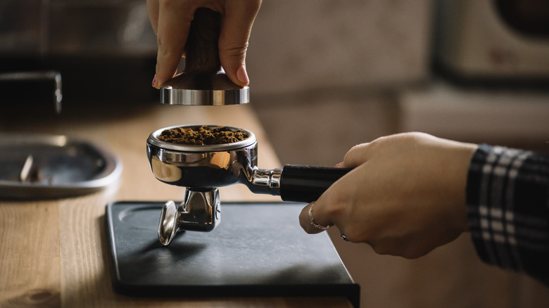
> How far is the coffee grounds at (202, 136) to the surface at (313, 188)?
Approx. 0.082m.
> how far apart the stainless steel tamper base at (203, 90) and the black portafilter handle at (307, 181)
Approx. 0.089m.
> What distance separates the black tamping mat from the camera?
Approx. 0.590m.
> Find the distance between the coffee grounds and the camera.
Approx. 0.592m.
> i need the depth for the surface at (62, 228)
Approx. 0.645m.
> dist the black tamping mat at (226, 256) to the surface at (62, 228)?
Approx. 0.133m.
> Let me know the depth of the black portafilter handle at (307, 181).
Approx. 0.578m.
